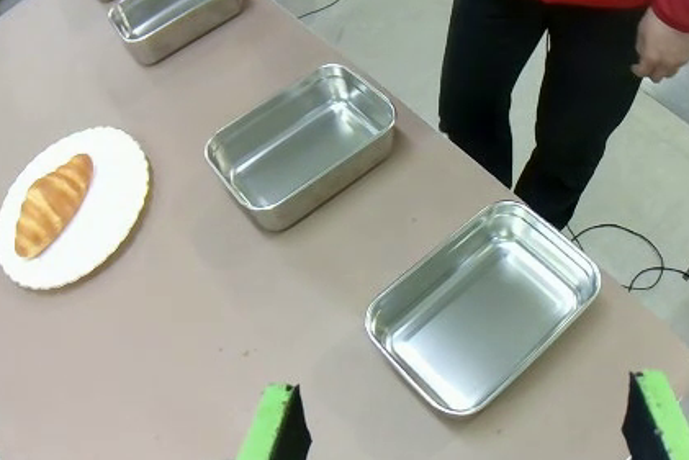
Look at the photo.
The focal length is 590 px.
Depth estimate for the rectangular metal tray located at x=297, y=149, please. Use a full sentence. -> Along the camera's viewing axis, the rectangular metal tray located at x=297, y=149 is 63.9 centimeters out.
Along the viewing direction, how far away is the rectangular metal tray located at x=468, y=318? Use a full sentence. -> The rectangular metal tray located at x=468, y=318 sits 53.6 centimeters from the camera.
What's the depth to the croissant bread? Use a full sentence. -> The croissant bread sits 57.8 centimeters from the camera.
